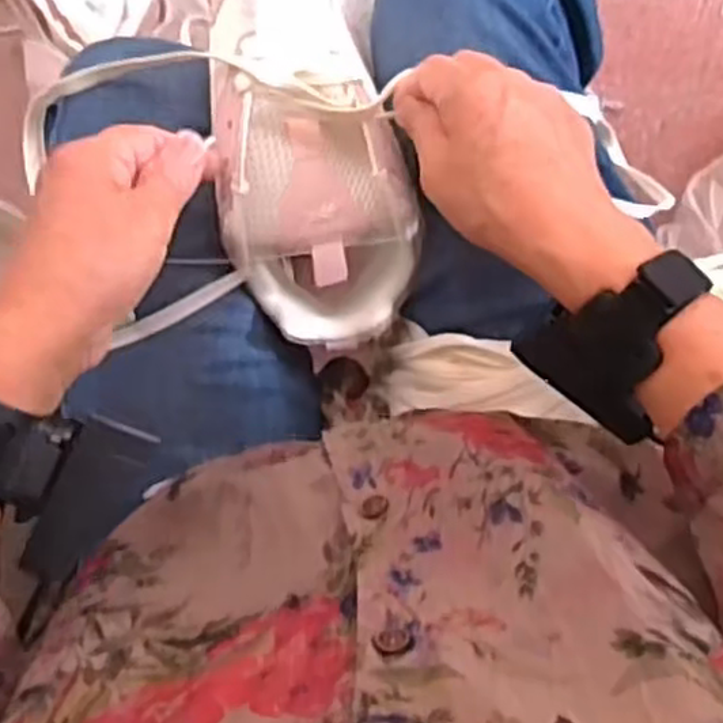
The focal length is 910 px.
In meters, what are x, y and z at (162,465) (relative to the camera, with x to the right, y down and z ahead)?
(-0.098, 0.052, 0.460)

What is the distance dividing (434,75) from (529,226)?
0.090 metres

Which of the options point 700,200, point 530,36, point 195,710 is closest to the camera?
point 195,710

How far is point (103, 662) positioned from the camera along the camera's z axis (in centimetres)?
33.0

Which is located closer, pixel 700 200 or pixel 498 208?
pixel 498 208

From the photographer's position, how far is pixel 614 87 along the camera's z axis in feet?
2.779

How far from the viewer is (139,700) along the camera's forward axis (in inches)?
11.76

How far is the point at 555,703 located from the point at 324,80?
0.953 feet

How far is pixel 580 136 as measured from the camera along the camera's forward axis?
38.9 centimetres

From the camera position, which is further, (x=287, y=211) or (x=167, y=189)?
(x=287, y=211)

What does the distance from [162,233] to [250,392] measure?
0.412 ft

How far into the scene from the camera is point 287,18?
410 mm

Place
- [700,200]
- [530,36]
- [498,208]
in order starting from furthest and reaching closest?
[700,200] → [530,36] → [498,208]

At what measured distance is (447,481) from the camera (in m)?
0.367

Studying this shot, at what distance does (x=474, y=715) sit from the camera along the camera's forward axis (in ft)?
0.830

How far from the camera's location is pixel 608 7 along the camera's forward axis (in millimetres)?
829

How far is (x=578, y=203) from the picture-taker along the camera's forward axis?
0.354 m

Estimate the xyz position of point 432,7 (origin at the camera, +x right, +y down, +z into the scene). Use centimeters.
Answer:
(3.4, -16.8, 43.1)

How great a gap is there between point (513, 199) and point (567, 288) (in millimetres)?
42

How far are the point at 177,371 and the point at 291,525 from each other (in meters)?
0.111

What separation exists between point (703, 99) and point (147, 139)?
2.052 feet

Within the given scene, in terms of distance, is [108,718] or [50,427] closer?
[108,718]

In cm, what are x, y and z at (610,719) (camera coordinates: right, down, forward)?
(6.8, 9.8, 24.3)
